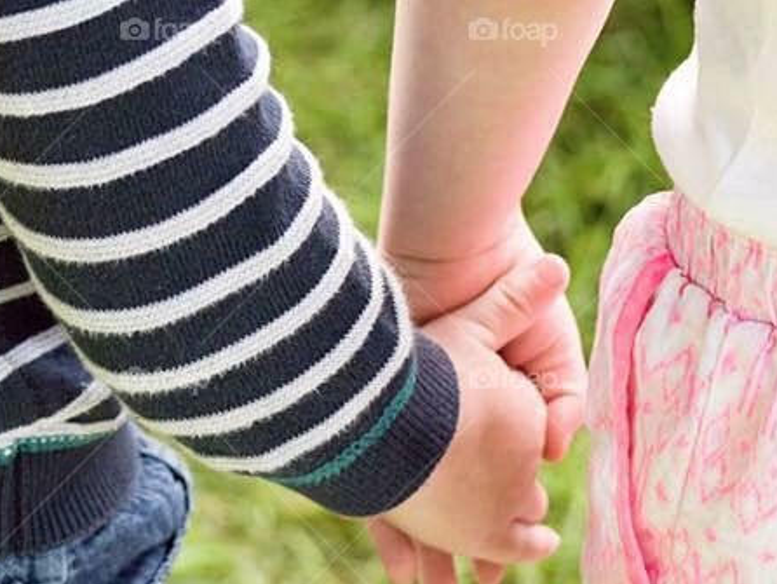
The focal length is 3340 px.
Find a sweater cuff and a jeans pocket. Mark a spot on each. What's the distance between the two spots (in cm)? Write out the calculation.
Sweater cuff: pixel (391, 441), depth ≈ 108.3 cm
Jeans pocket: pixel (128, 576), depth ≈ 116.6 cm
Difference in the image plane ≈ 10.5 cm
Depth difference = 116.6 − 108.3 = 8.3 cm
Straight-line distance = √(difference in the image plane² + depth difference²) = √(10.5² + 8.3²) = 13.4 cm
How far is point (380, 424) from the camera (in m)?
1.079
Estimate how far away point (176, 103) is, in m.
1.000
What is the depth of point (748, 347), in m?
1.061
